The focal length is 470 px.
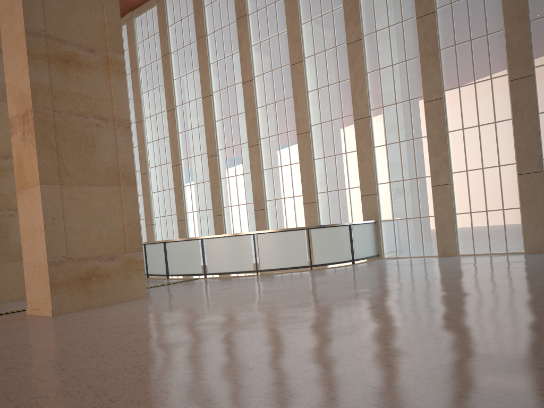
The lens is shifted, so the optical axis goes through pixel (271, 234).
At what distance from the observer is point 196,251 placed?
1994 cm

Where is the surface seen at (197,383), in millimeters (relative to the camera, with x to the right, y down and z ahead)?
(-869, 1742, 5515)

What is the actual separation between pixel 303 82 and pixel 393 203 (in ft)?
25.1

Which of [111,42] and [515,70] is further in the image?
[515,70]

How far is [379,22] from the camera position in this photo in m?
20.7

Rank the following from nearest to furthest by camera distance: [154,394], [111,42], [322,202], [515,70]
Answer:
[154,394] < [111,42] < [515,70] < [322,202]

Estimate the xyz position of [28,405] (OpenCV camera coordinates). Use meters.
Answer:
(-2.75, 1.92, 5.30)

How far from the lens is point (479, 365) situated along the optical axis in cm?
518

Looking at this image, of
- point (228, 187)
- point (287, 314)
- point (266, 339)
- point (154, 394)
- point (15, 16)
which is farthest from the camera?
point (228, 187)

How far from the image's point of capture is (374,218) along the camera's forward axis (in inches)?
839

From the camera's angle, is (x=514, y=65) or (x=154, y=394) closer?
(x=154, y=394)

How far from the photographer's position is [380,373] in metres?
5.24

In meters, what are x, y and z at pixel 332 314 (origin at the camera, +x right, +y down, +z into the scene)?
(1.16, 1.53, 9.05)

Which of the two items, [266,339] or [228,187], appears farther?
[228,187]

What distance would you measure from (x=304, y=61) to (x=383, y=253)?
10.2m

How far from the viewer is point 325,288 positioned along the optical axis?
42.2 ft

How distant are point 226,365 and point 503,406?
3364 mm

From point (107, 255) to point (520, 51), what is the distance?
16.1m

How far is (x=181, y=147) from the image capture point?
2947 centimetres

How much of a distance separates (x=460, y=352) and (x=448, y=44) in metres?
16.7

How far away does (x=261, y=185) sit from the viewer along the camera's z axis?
25.4 meters

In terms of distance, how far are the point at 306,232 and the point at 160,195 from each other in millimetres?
11987

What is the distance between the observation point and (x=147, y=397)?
5.19 meters
